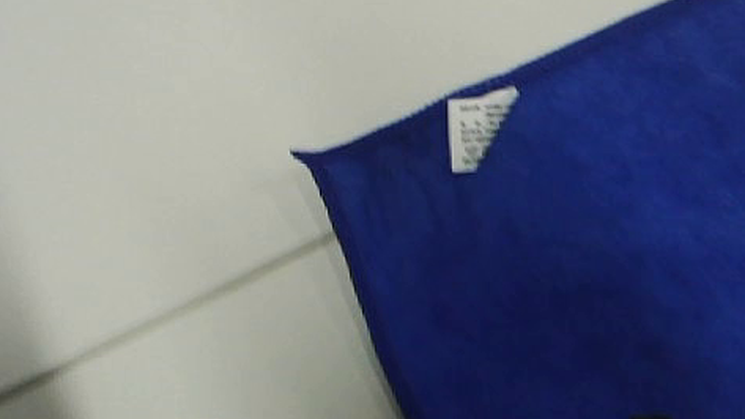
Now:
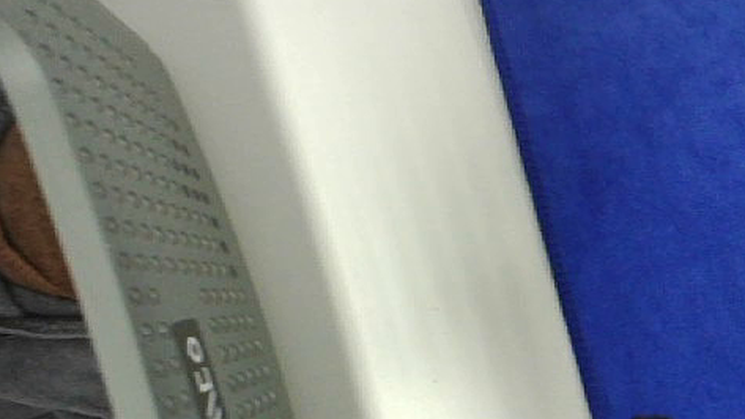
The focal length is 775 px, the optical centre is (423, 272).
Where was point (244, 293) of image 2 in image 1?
out of view
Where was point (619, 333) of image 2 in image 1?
out of view
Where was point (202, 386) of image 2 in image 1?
out of view
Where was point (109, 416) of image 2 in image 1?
out of view
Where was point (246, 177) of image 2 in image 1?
out of view
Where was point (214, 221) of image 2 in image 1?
out of view
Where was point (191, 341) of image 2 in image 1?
out of view
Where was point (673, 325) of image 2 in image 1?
out of view
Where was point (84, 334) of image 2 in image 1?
out of view
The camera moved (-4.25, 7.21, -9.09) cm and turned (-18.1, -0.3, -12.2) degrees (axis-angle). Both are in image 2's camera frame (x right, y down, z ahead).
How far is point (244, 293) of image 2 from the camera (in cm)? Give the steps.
In image 1: out of view, so can't triangulate
Depth by eye ≈ 32.4 cm
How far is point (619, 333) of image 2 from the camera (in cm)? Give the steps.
In image 1: out of view, so can't triangulate
Depth by eye ≈ 33.6 cm
